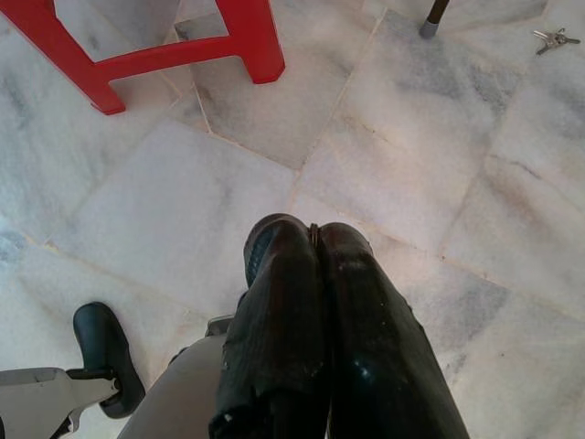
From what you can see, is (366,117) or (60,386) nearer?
(60,386)

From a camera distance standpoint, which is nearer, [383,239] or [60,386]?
[60,386]

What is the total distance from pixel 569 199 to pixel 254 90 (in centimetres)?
60.0

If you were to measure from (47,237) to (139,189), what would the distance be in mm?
182

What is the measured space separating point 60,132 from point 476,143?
2.463 ft

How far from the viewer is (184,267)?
0.647 metres

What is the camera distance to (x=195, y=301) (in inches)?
25.32

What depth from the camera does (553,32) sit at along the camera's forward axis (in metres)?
0.672

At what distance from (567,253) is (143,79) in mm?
824

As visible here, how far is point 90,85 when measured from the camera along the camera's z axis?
22.11 inches

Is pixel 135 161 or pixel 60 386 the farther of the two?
pixel 135 161

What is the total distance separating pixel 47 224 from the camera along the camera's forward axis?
2.145 ft

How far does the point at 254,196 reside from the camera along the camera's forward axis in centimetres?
65.3

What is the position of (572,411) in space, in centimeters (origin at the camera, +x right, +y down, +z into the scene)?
(49.3, 34.0, 63.8)

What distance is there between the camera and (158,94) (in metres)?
0.664

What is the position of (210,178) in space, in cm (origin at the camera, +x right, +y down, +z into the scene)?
(-14.0, -6.5, 65.5)

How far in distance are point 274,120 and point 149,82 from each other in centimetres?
23.7

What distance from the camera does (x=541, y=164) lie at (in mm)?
661

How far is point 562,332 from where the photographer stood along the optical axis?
2.113ft

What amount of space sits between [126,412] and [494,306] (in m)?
0.655

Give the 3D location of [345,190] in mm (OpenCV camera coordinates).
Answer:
(99, -44, 654)
